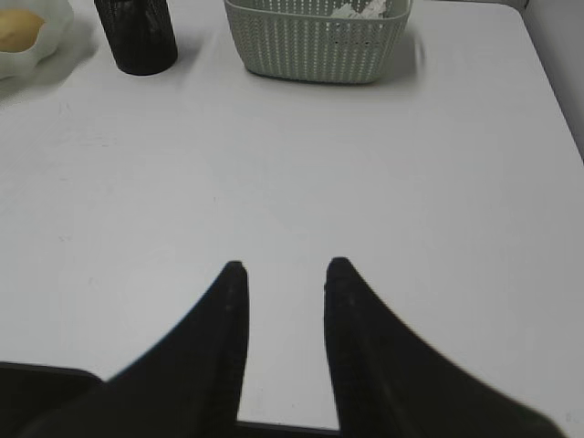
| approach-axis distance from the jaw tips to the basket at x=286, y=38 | 16.2 inches |
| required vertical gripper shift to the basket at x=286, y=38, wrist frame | 1.3 inches up |
